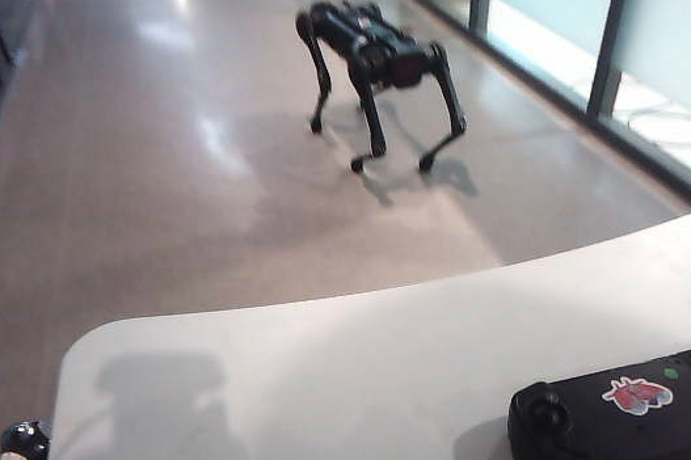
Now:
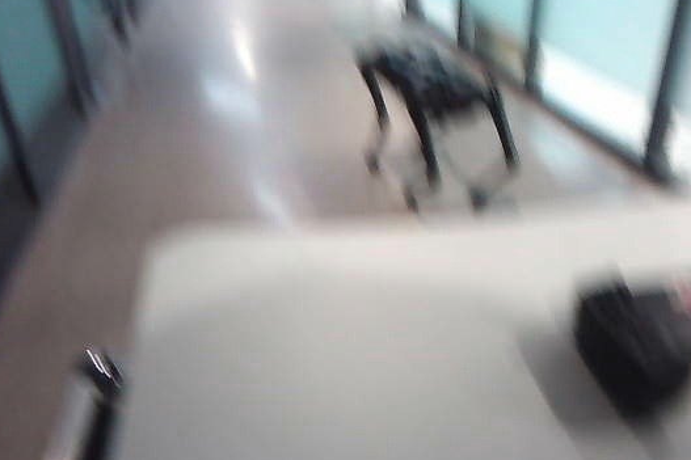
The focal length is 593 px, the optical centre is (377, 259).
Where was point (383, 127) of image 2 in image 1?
[324, 84]
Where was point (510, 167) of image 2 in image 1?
[456, 132]
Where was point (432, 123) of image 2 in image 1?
[374, 90]
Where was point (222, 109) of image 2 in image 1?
[152, 63]
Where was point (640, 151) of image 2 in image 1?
[586, 105]
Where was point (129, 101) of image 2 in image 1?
[48, 56]
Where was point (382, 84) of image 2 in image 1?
[321, 42]
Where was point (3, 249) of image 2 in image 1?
out of view
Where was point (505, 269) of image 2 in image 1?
[442, 347]
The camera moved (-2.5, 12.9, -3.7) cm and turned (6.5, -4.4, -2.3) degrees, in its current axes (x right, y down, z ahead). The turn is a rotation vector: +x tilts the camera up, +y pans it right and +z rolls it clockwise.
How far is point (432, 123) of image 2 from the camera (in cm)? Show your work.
Same point in image 1: (374, 90)
Lens distortion: small
Corrected for the turn = (374, 90) rotated by (-6.5, 4.4, 2.3) degrees = (424, 161)
Parallax in y = 161 − 123 = 38 px
Pixels from centre = 161 − 259 = -98 px
Depth = (focal length × move down − pixels from centre × move ahead) / parallax = (593 × 12.9 − (-98) × (-3.7)) / 38 = (7649.7 − 362.6) / 38 = 7287.1 / 38 = 191.8 cm
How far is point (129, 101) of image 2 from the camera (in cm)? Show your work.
Same point in image 1: (48, 56)
Lens distortion: small
Corrected for the turn = (48, 56) rotated by (-6.5, 4.4, 2.3) degrees = (121, 124)
Parallax in y = 124 − 101 = 23 px
Pixels from centre = 124 − 259 = -135 px
Depth = (focal length × move down − pixels from centre × move ahead) / parallax = (593 × 12.9 − (-135) × (-3.7)) / 23 = (7649.7 − 499.5) / 23 = 7150.2 / 23 = 310.9 cm
